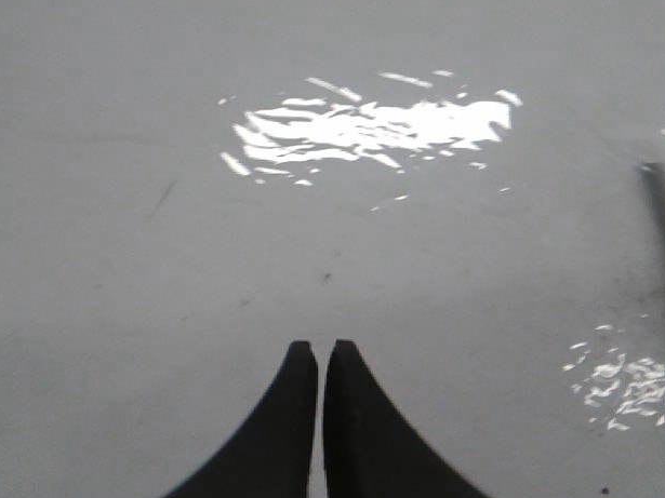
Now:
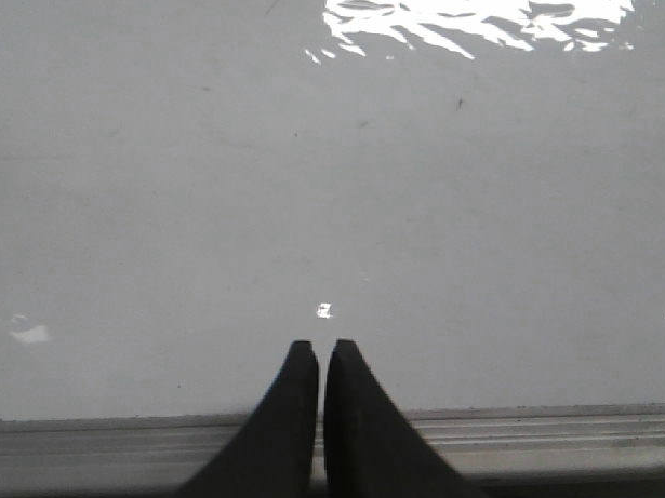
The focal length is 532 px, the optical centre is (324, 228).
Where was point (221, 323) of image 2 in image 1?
out of view
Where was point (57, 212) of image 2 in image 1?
out of view
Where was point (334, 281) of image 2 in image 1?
hidden
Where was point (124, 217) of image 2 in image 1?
[9, 427]
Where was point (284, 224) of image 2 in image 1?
[170, 413]
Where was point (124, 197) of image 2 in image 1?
[9, 406]
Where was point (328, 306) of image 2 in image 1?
hidden
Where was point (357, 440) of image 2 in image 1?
on the gripper
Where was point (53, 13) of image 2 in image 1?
out of view
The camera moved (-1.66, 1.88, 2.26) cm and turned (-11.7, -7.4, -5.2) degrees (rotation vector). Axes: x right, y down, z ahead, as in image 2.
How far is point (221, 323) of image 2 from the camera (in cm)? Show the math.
Match in image 1: out of view, so can't triangulate
Depth by eye ≈ 14.4 cm
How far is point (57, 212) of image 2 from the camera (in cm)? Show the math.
Match in image 1: out of view, so can't triangulate
Depth by eye ≈ 14.7 cm
